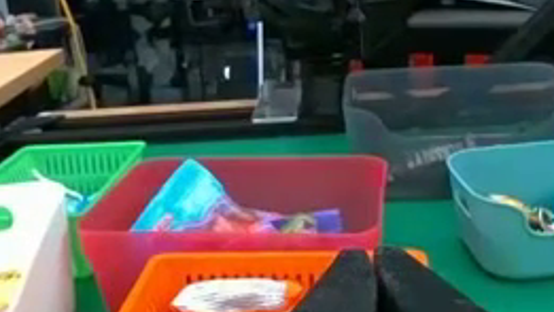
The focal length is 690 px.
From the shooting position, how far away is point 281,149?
0.71 meters

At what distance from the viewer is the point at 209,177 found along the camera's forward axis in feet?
1.55

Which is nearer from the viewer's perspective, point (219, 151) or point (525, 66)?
point (525, 66)

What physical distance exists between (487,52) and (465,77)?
0.40 m

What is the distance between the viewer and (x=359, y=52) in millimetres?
728

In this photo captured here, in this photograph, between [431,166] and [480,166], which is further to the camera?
[431,166]

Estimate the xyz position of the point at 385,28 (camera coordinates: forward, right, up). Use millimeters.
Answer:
(1086, 171, 200)

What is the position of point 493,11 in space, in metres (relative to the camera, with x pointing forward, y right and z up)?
(1.035, 0.327, 0.218)

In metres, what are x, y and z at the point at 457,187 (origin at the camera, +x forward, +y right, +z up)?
(0.459, 0.121, -0.021)

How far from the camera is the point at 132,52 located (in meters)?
3.56

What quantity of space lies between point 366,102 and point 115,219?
307 millimetres

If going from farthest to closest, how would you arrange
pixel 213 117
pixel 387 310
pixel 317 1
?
pixel 213 117 → pixel 317 1 → pixel 387 310

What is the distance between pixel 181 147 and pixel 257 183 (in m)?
0.26

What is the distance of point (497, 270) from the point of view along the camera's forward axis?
43.8 centimetres

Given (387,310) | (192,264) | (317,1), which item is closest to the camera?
(387,310)

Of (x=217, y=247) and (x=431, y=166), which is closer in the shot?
(x=217, y=247)

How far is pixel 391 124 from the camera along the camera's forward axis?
0.69 metres

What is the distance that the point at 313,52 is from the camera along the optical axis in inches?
28.81

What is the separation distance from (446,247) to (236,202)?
157mm

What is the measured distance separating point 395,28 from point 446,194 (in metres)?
0.57

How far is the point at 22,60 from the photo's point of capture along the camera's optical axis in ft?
3.91

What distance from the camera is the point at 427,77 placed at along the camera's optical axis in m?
0.67

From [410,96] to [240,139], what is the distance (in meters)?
0.19
